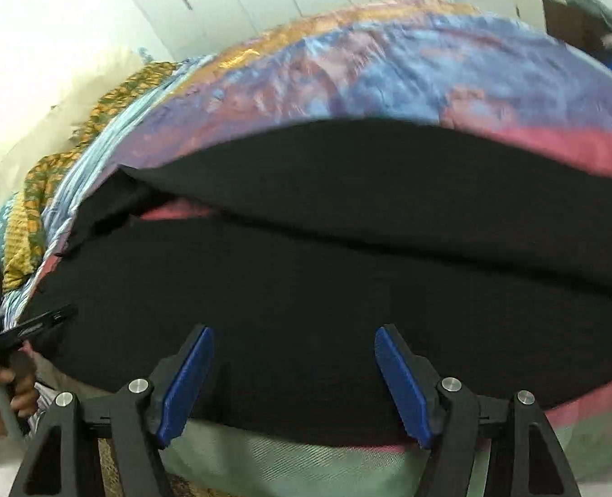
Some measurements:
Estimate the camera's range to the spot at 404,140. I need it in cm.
about 21.3 cm
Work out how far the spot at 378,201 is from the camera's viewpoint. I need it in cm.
about 18.1 cm
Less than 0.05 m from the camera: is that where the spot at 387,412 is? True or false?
false
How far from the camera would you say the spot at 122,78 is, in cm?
about 116.6 cm
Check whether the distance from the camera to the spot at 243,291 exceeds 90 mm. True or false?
true
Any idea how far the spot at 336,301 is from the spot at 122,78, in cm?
about 184.2 cm
